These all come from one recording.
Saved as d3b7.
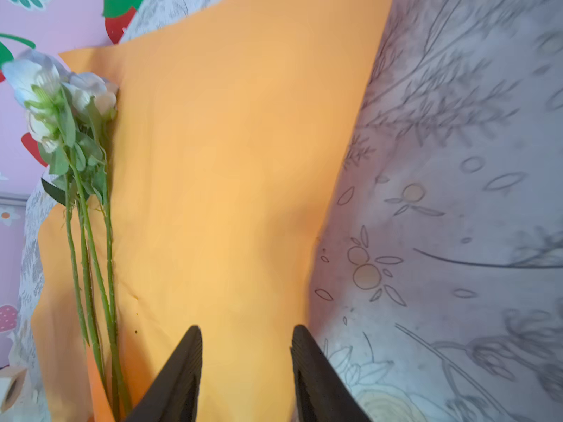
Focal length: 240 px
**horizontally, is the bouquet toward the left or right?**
Left

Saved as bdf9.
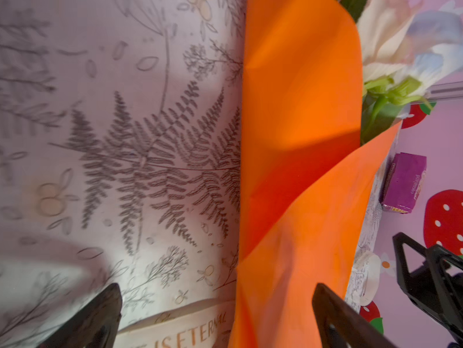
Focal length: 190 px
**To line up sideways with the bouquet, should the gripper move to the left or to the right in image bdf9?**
Right

